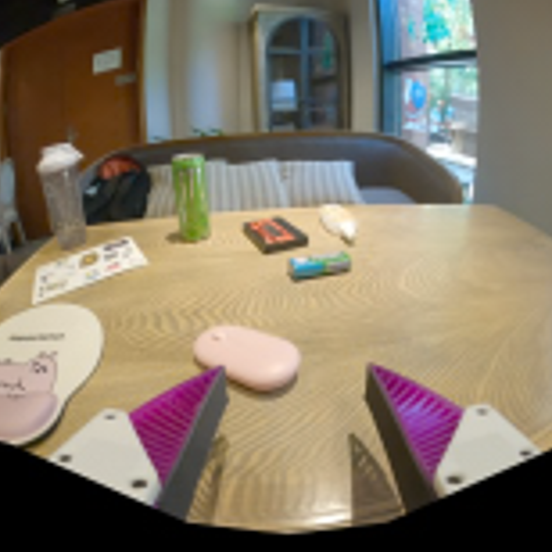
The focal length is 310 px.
Input: What's the z-distance of the pink oval computer mouse located at (245, 356) from the camera? Give it in inches.
Output: 10.7
Input: Compute the depth difference, pixel (302, 313) minus pixel (292, 360). Give it in inches.
Output: 3.5
Input: closest to cam between the round wooden desk located at (478, 299) and pixel (184, 94)?
Output: round wooden desk located at (478, 299)
Input: Pixel (191, 80) vs pixel (130, 310): how much deeper into the scene is the first? Give it in inches.
Output: 78.9
Input: Report the depth value at pixel (41, 177). Give it in inches.
Output: 18.4
Input: Please estimate how far the round wooden desk located at (478, 299) lies from the pink oval computer mouse located at (245, 356). Give it in inches.
Output: 11.9
Input: How far is pixel (442, 105) from where the picture was taken? Give it in inches.
Output: 60.3
Input: What's the length of the vector from pixel (41, 177) to pixel (191, 80)? Give it in inches.
Output: 98.0
